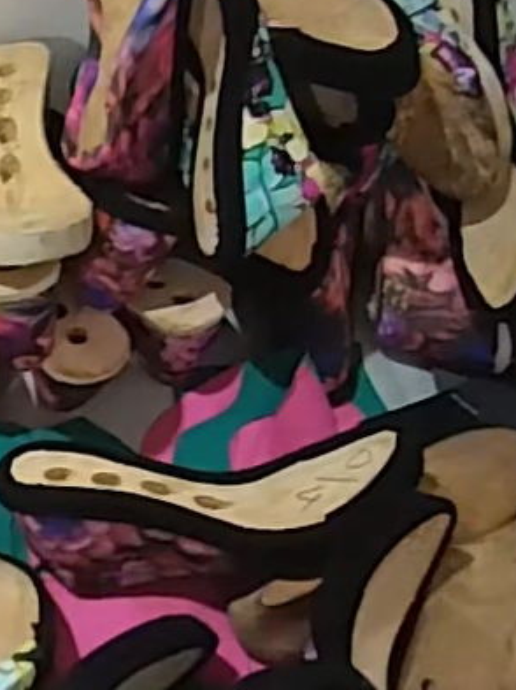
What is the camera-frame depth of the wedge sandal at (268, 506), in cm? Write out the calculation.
Edges: (0, 480), (479, 421)
Actual size across the view: about 29.4 cm
Apparent size = sqrt((479 - 0)^2 + (480 - 421)^2) = 483 px
Focal length: about 1000 px
Distance = focal length * actual size / apparent size = 1000 * 29.4 / 483 = 60.9 cm
